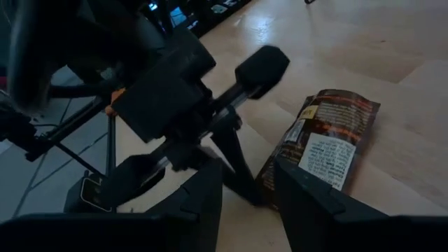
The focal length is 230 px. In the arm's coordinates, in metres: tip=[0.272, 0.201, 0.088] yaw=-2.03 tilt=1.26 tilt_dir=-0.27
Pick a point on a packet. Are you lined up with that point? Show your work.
Packet: pixel (323, 143)
Where the gripper would land if lowered vertically: (307, 238)
Gap right in the image: about 0.036 m
Gap up in the image: about 0.070 m
Image right, in the arm's axes = (cos(yaw), sin(yaw)) = (cos(-2.03), sin(-2.03)) = (-0.443, -0.896)
Image up, in the arm's axes = (-sin(yaw), cos(yaw)) = (0.896, -0.443)
Move = gap right * image right + gap up * image up = 0.036 * (-0.443, -0.896) + 0.070 * (0.896, -0.443) = (0.047, -0.063) m
Target = tip + move = (0.272, 0.201) + (0.047, -0.063) = (0.319, 0.138) m
Length of the move = sqrt(0.047^2 + (-0.063)^2) = 0.079 m
Lined up (within 0.02 m)? 0.079 >= 0.02, so no
